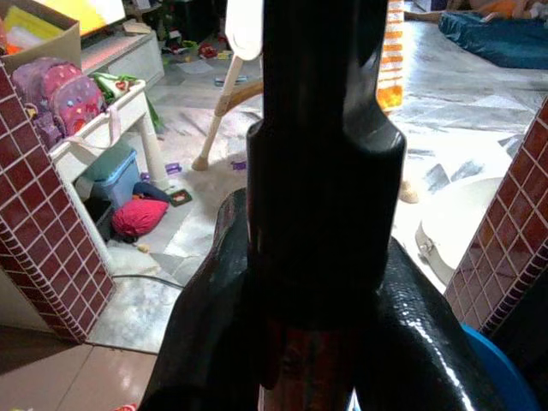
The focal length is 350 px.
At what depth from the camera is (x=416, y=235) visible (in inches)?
41.04

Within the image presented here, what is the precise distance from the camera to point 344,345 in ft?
0.206

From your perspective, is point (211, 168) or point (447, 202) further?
point (211, 168)

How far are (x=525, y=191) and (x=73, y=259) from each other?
88.6 centimetres

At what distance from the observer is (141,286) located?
0.951m

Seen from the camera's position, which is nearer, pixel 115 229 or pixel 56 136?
pixel 56 136

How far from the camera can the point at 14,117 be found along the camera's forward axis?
60.0 cm

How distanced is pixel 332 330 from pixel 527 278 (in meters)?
0.583

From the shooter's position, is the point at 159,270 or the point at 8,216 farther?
the point at 159,270

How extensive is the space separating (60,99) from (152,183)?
0.482 metres

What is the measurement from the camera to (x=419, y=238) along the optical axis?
3.337ft

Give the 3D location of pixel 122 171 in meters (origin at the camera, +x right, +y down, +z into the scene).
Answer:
(-0.507, -0.104, 1.123)

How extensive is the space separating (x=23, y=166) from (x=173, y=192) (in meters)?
0.631

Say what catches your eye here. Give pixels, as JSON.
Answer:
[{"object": "dark pole", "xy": [321, 171]}]

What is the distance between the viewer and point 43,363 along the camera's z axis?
0.796 m

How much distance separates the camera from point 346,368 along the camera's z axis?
0.217 ft

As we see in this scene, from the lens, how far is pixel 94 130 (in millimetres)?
874

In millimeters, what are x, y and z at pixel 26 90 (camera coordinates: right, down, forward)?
(-558, -251, 763)
